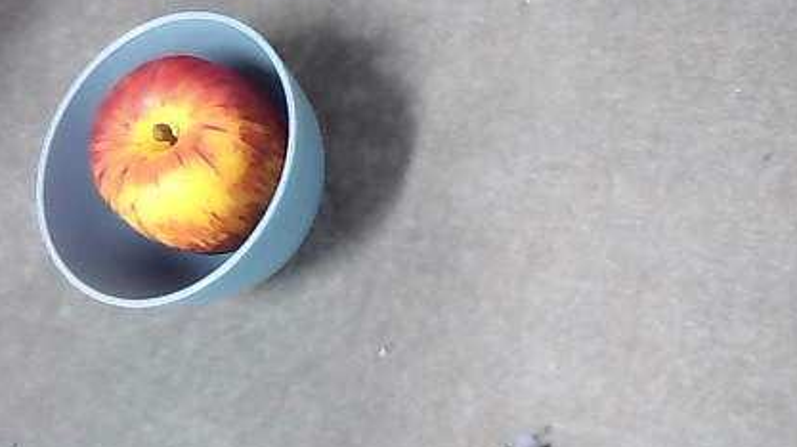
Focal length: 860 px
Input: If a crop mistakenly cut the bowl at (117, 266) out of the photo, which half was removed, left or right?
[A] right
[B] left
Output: [B]
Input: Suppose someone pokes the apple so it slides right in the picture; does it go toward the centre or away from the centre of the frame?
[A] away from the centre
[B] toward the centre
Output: [B]
